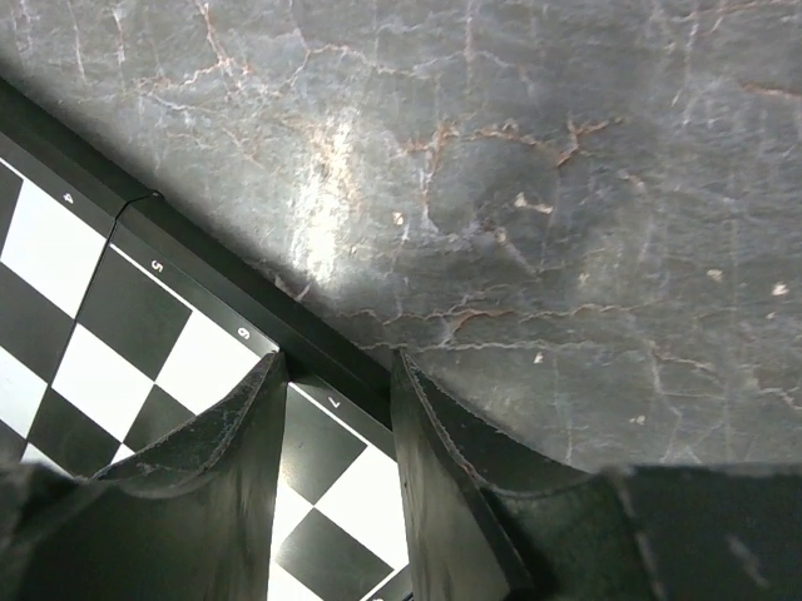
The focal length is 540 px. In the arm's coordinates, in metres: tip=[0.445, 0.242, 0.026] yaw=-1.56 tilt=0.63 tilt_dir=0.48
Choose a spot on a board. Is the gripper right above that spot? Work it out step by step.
Board: pixel (78, 324)
Going straight down, the gripper lands at: (338, 361)
Gap right in the image: about -0.092 m
Gap up in the image: about 0.000 m
Image right, in the arm's axes = (cos(yaw), sin(yaw)) = (cos(-1.56), sin(-1.56)) = (0.011, -1.000)
Image up, in the arm's axes = (-sin(yaw), cos(yaw)) = (1.000, 0.011)
Move = gap right * image right + gap up * image up = -0.092 * (0.011, -1.000) + 0.000 * (1.000, 0.011) = (-0.001, 0.092) m
Goal = tip + move = (0.445, 0.242) + (-0.001, 0.092) = (0.444, 0.334) m
Length of the move = sqrt((-0.001)^2 + 0.092^2) = 0.092 m
Lined up (within 0.02 m)? 0.092 >= 0.02, so no
